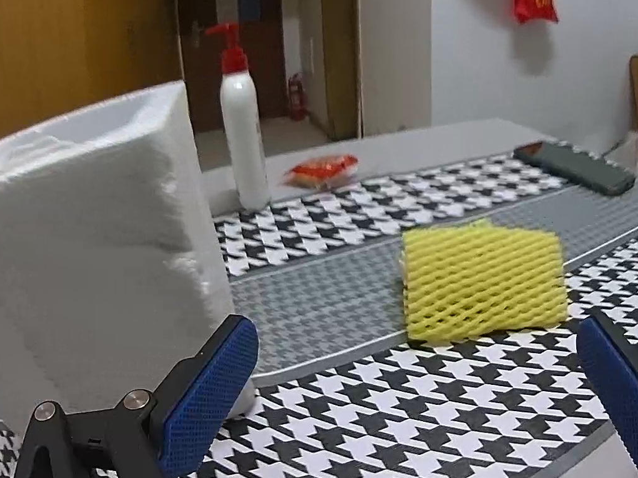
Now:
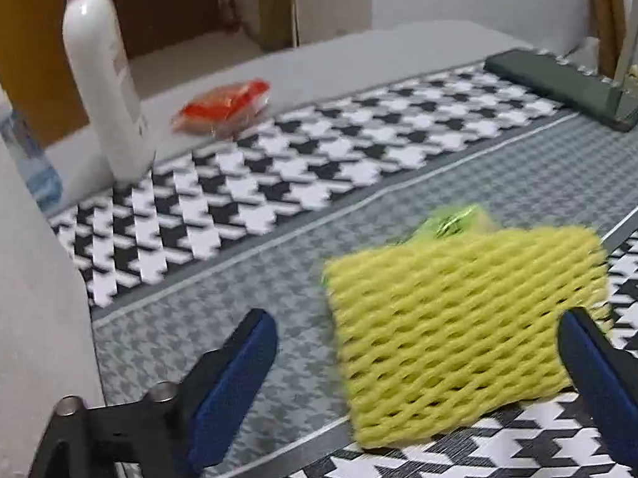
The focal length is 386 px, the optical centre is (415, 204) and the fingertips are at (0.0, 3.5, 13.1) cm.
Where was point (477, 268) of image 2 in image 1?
[481, 243]
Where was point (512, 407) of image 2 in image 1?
[502, 333]
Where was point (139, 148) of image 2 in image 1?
[263, 189]
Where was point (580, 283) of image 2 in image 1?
[542, 261]
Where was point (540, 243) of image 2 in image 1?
[519, 234]
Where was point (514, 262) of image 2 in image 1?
[502, 242]
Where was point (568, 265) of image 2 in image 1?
[534, 249]
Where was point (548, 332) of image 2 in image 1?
[522, 286]
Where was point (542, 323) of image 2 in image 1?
[517, 280]
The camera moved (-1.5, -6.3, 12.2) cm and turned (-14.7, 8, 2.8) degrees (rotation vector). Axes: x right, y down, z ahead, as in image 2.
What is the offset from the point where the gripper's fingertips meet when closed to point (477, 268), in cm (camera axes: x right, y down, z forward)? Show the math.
In image 1: (481, 243)
Lens distortion: small
With the camera's turn undone = (481, 243) rotated by (14.7, -8, -2.8) degrees = (426, 141)
Shift in y = 141 − 268 = -127 px
Pixels from centre = 141 − 204 = -63 px
Depth = (focal length × move down − pixels from centre × move ahead) / shift = (386 × (-6.3) − (-63) × 12.2) / (-127) = (-2431.8 − (-768.6)) / (-127) = -1663.2 / (-127) = 13.1 cm
Right of the camera = (x − centre x) × depth / focal length = (477 − 415) × 13.1 / 386 = 2.1 cm
Down from the camera = (y − centre y) × depth / focal length = (268 − 204) × 13.1 / 386 = 2.2 cm
From the fingertips = (right, down, depth) − fingertips = (2.1, 2.2, 13.1) − (0.0, 3.5, 13.1) = (2.1, -1.3, 0.0) cm
Would the fingertips close on that exact spot? maybe
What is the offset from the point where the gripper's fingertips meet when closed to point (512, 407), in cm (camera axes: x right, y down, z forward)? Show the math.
In image 1: (502, 333)
Lens distortion: too large to triangulate
Depth ≈ 13.7 cm
Right of the camera ≈ 3.9 cm
Down from the camera ≈ 8.2 cm
From the fingertips = (right, down, depth) − fingertips = (3.9, 8.2, 13.7) − (0.0, 3.5, 13.1) = (3.9, 4.7, 0.6) cm
Would the fingertips close on that exact spot? no
